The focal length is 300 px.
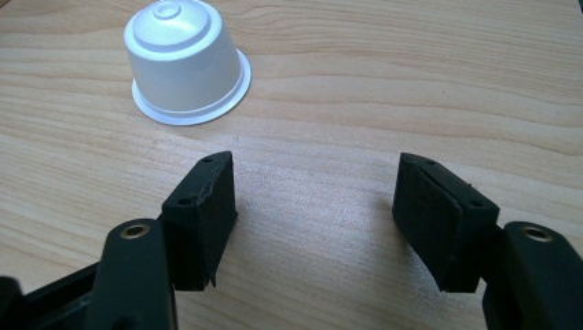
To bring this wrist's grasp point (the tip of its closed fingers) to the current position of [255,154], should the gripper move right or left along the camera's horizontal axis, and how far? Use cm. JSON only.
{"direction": "left", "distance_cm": 2.3}

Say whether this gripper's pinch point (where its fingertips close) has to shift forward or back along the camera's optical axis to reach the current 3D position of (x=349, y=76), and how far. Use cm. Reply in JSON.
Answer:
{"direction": "forward", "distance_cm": 2.7}

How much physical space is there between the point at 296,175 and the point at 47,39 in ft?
0.49

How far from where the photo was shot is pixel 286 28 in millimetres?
156

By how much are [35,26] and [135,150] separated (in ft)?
0.34

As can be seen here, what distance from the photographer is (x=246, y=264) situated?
9.8 cm

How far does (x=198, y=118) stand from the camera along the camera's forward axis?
125 mm

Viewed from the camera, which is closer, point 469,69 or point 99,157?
point 99,157

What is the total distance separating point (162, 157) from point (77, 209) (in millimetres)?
34

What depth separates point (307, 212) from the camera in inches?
4.21

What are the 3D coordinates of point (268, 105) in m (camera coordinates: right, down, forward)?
(-0.010, -0.026, 0.131)

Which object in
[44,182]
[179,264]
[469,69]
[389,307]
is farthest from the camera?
[469,69]

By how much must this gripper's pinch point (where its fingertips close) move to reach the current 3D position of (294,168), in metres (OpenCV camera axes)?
(-0.007, -0.005, 0.003)

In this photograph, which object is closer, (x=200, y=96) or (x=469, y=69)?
(x=200, y=96)

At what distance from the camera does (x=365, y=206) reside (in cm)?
10.8

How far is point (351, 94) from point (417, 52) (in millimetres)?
45

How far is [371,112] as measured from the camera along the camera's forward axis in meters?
0.13

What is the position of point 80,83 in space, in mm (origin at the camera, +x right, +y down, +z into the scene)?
(-97, -38, 137)

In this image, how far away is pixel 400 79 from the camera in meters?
0.14

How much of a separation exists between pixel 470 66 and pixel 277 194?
114mm

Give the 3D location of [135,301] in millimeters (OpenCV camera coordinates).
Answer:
(-23, 21, 44)

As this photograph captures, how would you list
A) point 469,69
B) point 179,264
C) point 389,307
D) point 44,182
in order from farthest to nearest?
point 469,69, point 44,182, point 389,307, point 179,264

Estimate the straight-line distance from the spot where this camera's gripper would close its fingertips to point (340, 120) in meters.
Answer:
0.03

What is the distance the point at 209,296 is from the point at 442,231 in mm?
70

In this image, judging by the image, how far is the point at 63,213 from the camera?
0.11 m

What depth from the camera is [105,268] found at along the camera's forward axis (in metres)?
0.05
